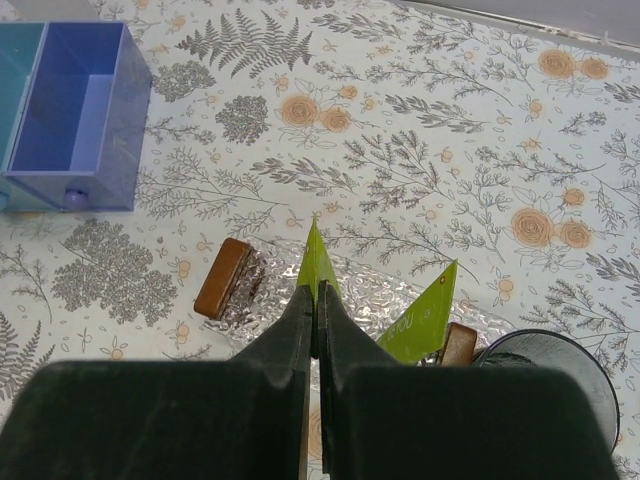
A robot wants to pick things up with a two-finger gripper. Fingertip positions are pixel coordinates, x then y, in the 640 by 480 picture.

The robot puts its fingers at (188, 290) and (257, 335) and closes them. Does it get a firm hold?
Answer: Yes

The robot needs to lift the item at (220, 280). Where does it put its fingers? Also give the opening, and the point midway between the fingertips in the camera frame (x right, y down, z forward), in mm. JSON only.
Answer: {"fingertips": [[203, 330], [256, 242]], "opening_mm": 79, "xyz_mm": [-70, 32, 307]}

